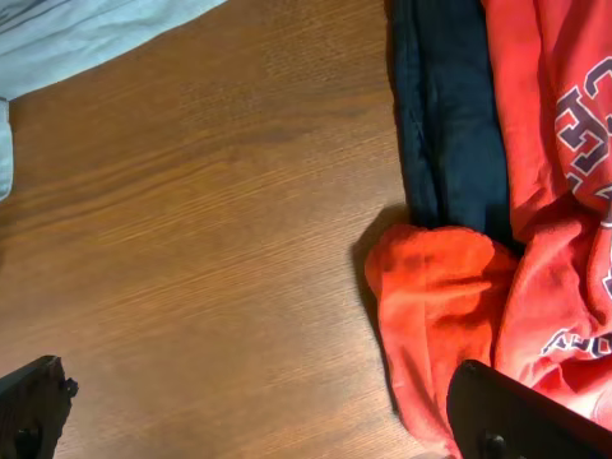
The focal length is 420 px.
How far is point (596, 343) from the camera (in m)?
0.312
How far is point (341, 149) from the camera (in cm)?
30.5
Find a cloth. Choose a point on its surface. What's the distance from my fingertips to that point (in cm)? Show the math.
Where the fingertips would meet: at (256, 380), depth: about 9.5 cm
Cloth: at (453, 151), depth: about 28.7 cm
Ahead = object depth - fingertip depth = 28.7 - 9.5 = 19.2 cm
Right of the fingertips: about 13.6 cm
Down from the fingertips: about -8.9 cm
Straight-line distance = sqrt(ahead^2 + right^2 + down^2) = sqrt(19.2^2 + 13.6^2 + (-8.9)^2) = 25.2 cm
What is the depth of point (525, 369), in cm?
30.4
